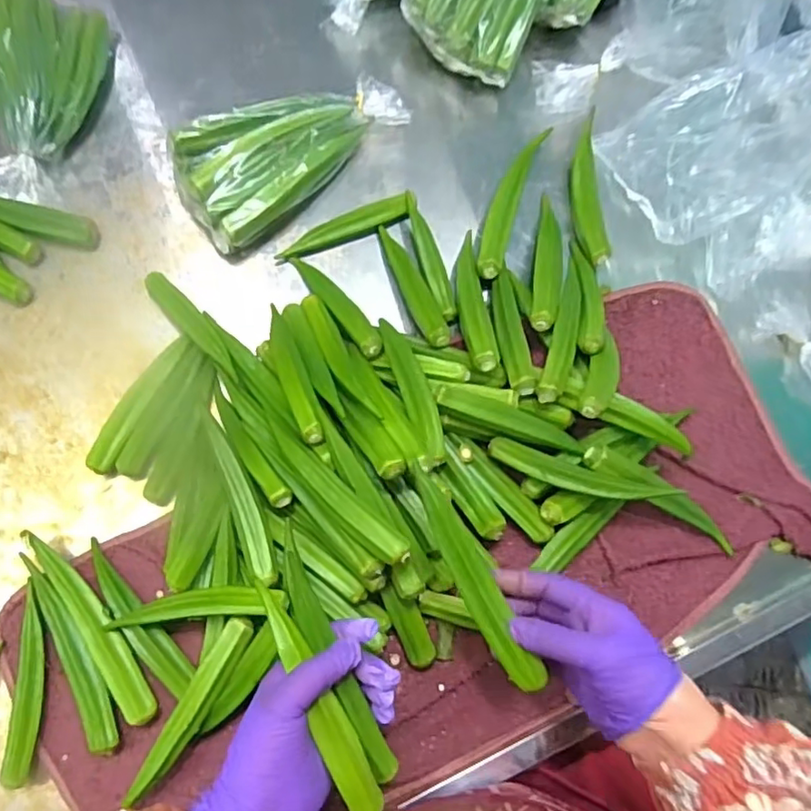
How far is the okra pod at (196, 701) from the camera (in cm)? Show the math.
Endpoints: (243, 618), (132, 806)
Actual size ≈ 15.8 cm
Size in the image = sqrt((243 - 132)^2 + (806 - 618)^2) = 218 px
Focal length ≈ 590 px
Distance = focal length * actual size / size in the image = 590 * 15.8 / 218 = 42.8 cm
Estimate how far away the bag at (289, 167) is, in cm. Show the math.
Endpoints: (195, 222), (383, 85)
Actual size ≈ 20.9 cm
Size in the image = sqrt((383 - 195)^2 + (222 - 85)^2) = 233 px
Distance = focal length * actual size / size in the image = 590 * 20.9 / 233 = 52.9 cm
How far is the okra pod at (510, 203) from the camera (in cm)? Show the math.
Endpoints: (538, 134), (488, 280)
Actual size ≈ 13.8 cm
Size in the image = sqrt((538 - 488)^2 + (280 - 134)^2) = 154 px
Distance = focal length * actual size / size in the image = 590 * 13.8 / 154 = 52.9 cm
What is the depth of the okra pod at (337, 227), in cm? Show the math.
Endpoints: (275, 260), (415, 198)
Actual size ≈ 13.6 cm
Size in the image = sqrt((415 - 275)^2 + (260 - 198)^2) = 153 px
Distance = focal length * actual size / size in the image = 590 * 13.6 / 153 = 52.4 cm
